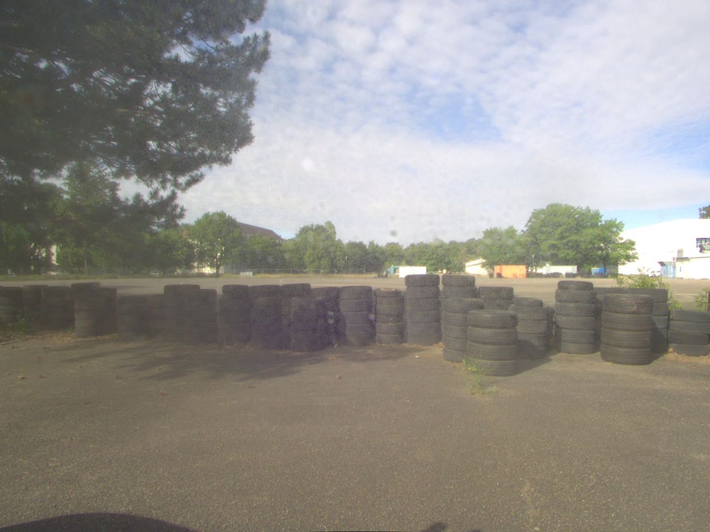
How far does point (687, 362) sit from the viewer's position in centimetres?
693

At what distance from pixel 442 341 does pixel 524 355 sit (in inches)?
72.1

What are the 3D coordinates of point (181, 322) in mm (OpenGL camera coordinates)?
(-3689, -1171, -9250)

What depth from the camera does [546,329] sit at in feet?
22.6

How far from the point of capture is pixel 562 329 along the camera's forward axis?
7.54m

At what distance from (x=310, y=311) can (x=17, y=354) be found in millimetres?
5146

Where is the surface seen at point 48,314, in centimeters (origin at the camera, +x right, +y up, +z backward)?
(-847, -129, -1208)

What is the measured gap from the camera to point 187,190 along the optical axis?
38.7 feet

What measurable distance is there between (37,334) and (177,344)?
12.4ft

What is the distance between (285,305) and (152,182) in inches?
214

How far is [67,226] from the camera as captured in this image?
11955 millimetres

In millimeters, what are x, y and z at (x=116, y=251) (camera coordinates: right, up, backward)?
(-6145, 364, -11298)

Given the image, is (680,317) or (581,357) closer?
(581,357)

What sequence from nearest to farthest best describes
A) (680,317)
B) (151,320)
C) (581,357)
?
(581,357) < (680,317) < (151,320)

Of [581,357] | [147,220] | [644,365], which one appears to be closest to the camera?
[644,365]

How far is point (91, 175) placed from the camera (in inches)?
527

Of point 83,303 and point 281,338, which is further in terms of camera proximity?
point 83,303

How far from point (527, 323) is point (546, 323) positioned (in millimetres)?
340

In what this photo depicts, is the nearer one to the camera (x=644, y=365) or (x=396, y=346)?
(x=644, y=365)

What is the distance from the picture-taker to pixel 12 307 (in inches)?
472

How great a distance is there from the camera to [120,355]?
7.57 metres

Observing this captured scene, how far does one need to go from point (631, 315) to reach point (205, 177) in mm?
10190

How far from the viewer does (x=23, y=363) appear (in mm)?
6864
